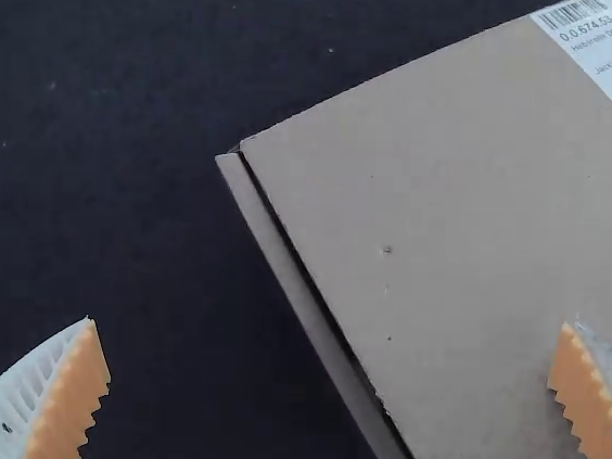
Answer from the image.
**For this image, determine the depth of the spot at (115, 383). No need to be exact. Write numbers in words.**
twenty-two centimetres

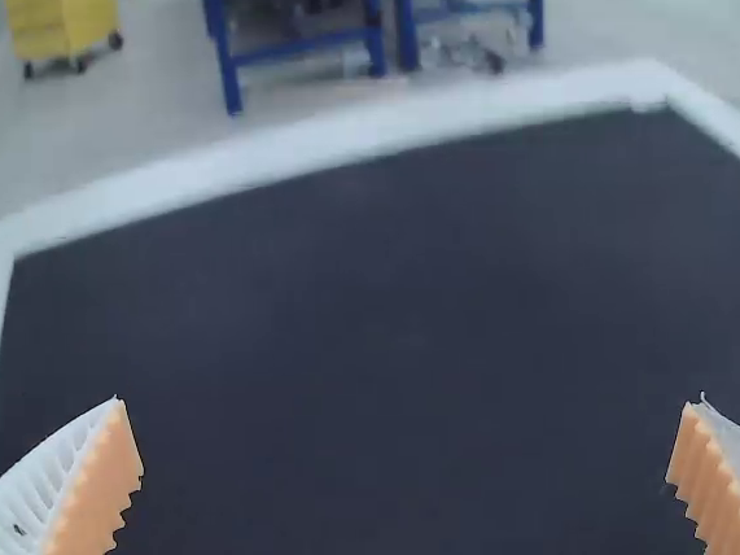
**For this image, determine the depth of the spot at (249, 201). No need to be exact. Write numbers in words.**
ninety centimetres

